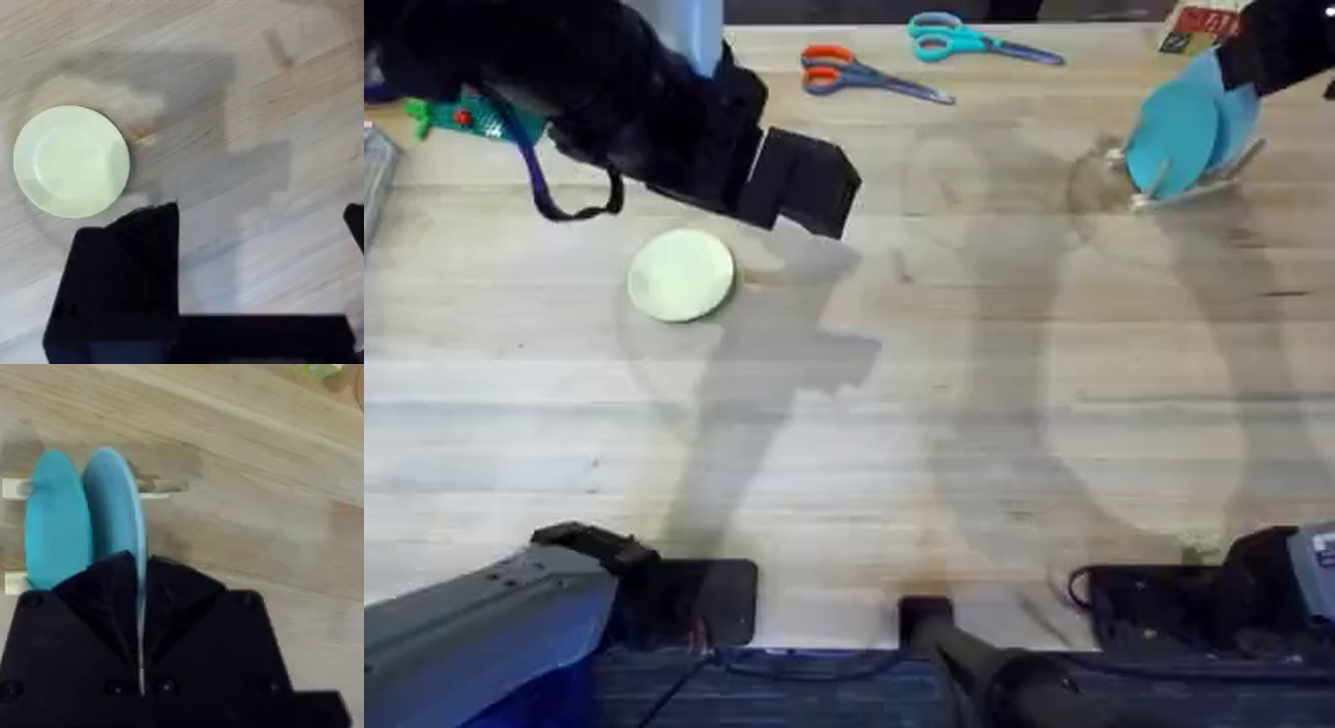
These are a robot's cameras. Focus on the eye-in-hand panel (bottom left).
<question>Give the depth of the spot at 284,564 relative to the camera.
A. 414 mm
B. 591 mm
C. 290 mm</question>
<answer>A</answer>
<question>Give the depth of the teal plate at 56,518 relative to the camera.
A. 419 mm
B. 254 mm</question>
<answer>B</answer>
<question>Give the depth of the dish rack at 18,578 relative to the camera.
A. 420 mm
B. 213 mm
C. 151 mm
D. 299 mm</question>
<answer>D</answer>
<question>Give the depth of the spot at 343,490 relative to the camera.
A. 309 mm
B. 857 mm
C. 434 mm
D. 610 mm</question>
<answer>C</answer>
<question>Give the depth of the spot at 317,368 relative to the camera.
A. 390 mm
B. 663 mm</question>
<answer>A</answer>
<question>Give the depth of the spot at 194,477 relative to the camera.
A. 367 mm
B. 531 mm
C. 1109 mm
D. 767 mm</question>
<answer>A</answer>
